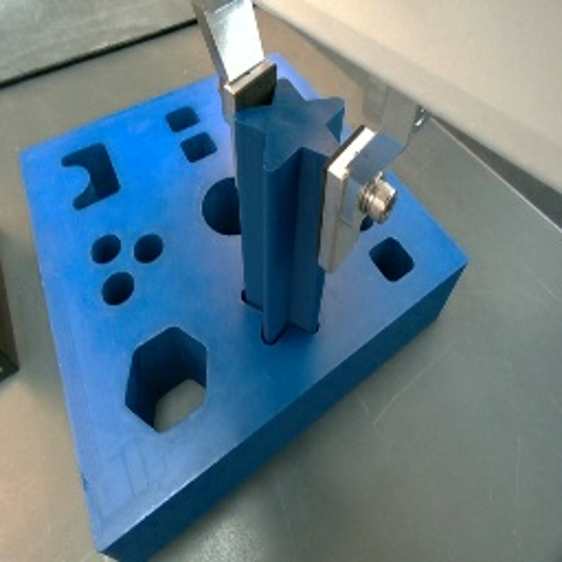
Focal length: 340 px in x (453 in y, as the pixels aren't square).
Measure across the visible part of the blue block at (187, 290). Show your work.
Physical size: about 23.8 cm
Opposite edges: (60, 137), (302, 427)
Size in the image = sqrt((302 - 60)^2 + (427 - 137)^2) = 378 px
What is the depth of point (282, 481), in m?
0.20
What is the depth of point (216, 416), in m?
0.16
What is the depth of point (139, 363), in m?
0.19
